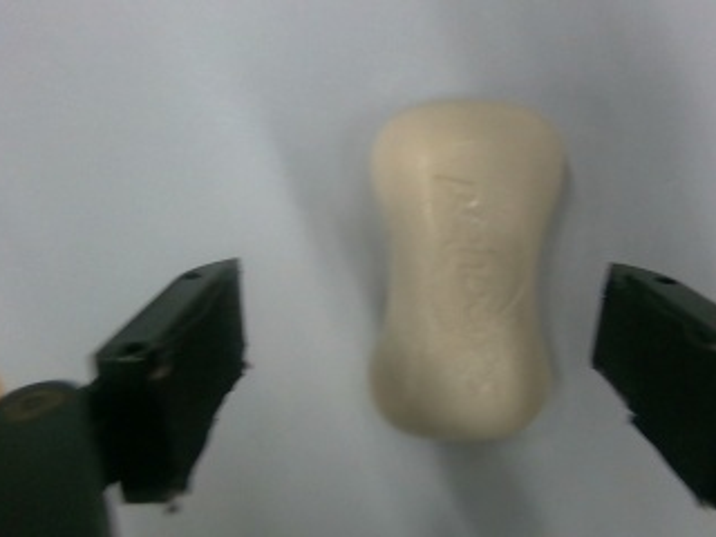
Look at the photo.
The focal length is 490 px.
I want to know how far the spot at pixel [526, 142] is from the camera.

From the viewpoint of this photo, the spot at pixel [526, 142] is 12.4 cm away.

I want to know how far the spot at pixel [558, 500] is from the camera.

From the viewpoint of this photo, the spot at pixel [558, 500] is 16.6 cm away.

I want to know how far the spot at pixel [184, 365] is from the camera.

From the viewpoint of this photo, the spot at pixel [184, 365] is 7.3 cm away.

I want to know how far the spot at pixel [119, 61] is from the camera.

From the viewpoint of this photo, the spot at pixel [119, 61] is 14.9 cm away.

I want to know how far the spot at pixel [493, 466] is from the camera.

From the viewpoint of this photo, the spot at pixel [493, 466] is 16.5 cm away.

